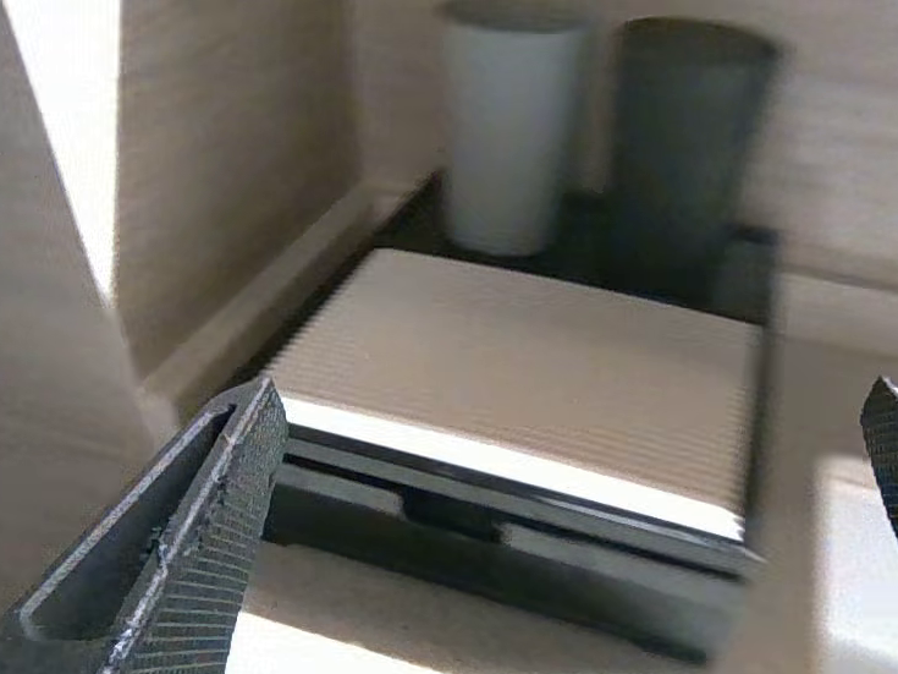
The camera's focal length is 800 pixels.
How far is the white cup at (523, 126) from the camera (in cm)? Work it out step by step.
Real size ~ 6.1 cm
Edge pixels: (449, 126), (574, 126)
Size in pixels = 574 - 449 = 125 px
Depth = focal length * real size / size in pixels = 800 * 6.1 / 125 = 39.0 cm
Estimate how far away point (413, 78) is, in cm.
48.8
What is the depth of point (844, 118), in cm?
43.7
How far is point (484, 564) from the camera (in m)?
0.322
